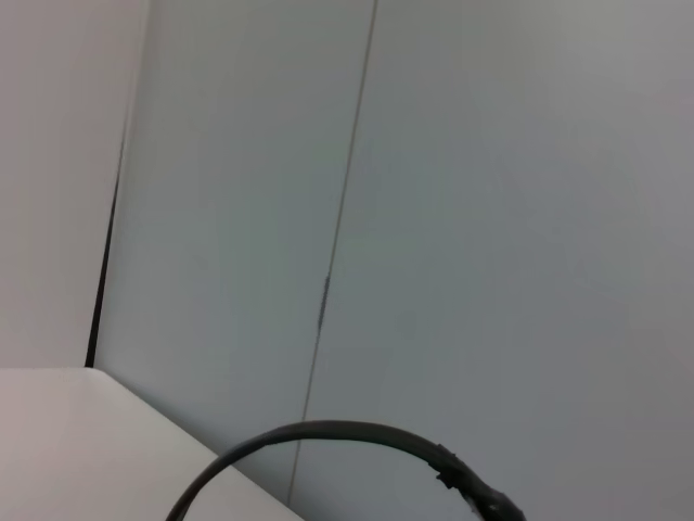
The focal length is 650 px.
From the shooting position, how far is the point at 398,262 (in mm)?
527

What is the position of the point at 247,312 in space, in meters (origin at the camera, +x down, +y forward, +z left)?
(0.050, 0.659, 0.107)

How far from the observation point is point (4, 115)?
2.361ft

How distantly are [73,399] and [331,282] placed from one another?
0.345 m

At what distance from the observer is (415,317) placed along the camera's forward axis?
0.511m

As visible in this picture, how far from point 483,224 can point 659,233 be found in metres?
0.123

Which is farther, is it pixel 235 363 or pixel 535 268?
pixel 235 363

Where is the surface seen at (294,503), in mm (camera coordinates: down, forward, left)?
(218, 597, 54)

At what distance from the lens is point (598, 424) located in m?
0.403

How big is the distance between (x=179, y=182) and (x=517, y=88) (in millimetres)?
433

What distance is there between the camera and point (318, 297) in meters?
0.589

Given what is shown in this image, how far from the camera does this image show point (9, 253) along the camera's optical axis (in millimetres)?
753

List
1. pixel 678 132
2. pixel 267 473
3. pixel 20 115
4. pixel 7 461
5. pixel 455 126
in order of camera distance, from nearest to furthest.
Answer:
pixel 678 132, pixel 455 126, pixel 7 461, pixel 267 473, pixel 20 115

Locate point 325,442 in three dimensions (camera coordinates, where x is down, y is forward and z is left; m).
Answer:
(0.157, 0.575, 0.025)

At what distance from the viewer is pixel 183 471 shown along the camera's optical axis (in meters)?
0.599

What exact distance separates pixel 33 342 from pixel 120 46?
37.0 centimetres

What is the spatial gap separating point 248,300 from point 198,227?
119 mm

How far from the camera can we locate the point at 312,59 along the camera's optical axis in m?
0.607

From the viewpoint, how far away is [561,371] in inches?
16.66

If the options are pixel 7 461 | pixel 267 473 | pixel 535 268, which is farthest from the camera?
pixel 267 473

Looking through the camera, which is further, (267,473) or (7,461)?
(267,473)

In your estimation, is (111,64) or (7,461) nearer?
(7,461)

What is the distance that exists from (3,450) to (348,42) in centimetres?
46.1
